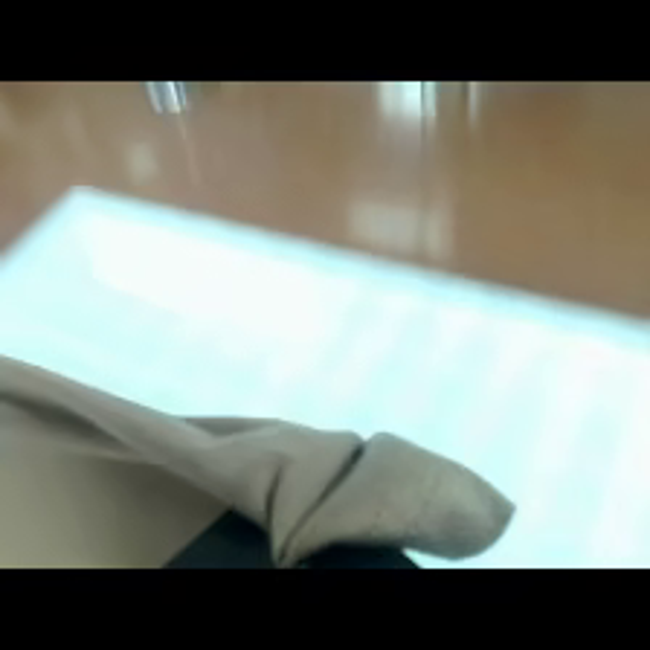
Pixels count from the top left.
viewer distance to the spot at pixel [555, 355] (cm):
58.7
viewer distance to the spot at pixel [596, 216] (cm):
67.8
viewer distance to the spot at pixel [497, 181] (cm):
73.4
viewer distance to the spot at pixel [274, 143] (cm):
85.5
